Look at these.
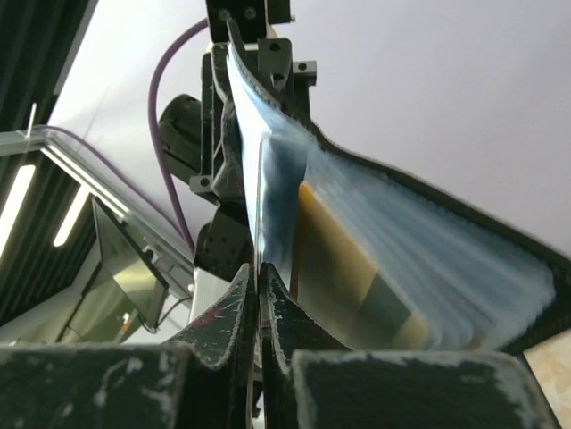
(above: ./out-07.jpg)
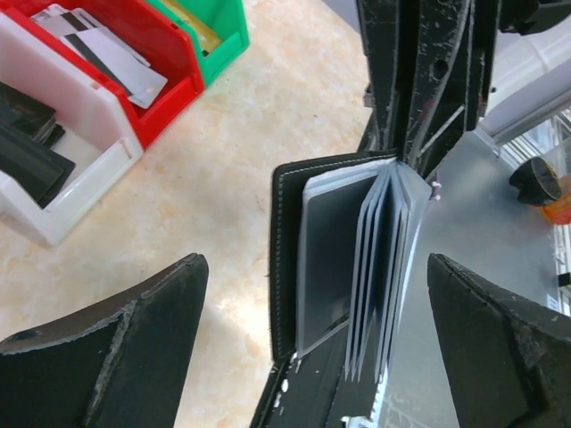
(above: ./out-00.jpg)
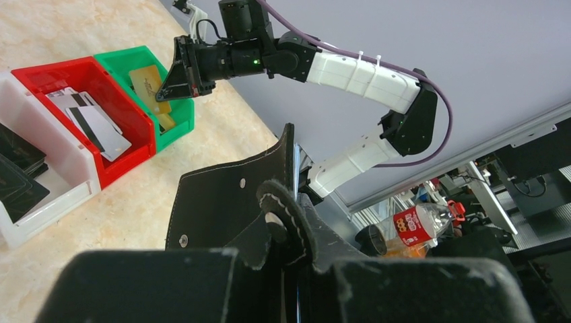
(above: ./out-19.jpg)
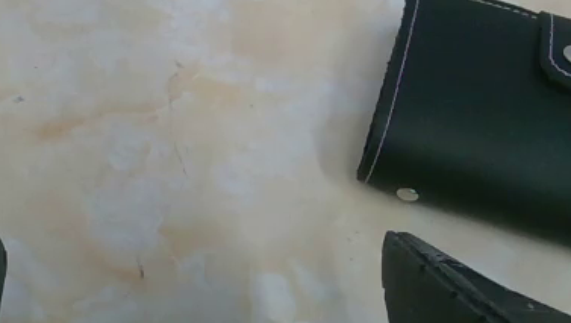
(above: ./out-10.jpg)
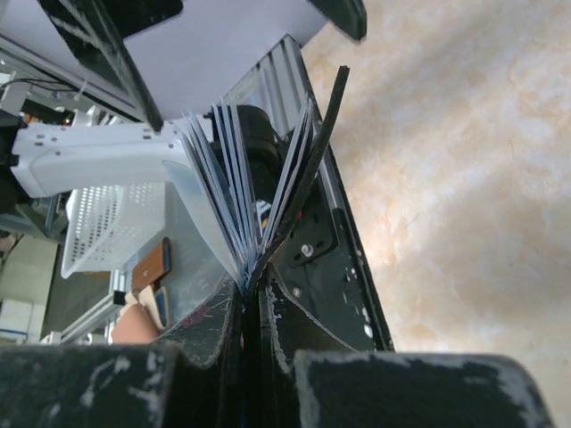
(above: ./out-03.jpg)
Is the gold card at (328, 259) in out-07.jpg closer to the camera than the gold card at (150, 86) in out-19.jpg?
Yes.
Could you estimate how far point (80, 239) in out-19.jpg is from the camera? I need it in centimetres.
40 centimetres.
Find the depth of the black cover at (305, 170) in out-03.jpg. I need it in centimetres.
12 centimetres.
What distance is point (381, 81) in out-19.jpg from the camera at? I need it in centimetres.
47 centimetres.
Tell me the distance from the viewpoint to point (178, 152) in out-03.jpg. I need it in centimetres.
38 centimetres.
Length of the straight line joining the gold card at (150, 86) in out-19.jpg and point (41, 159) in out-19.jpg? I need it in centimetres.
23 centimetres.
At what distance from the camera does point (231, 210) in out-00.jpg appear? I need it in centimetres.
45 centimetres.
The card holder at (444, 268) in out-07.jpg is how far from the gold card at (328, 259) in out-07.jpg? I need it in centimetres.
4 centimetres.
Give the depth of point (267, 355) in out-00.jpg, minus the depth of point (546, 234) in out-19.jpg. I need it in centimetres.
-342 centimetres.
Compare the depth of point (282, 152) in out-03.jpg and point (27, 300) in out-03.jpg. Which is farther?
Point (27, 300) in out-03.jpg.
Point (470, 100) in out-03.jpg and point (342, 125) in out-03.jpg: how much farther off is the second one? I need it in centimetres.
11 centimetres.
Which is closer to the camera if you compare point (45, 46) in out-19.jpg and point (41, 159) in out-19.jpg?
Point (41, 159) in out-19.jpg.
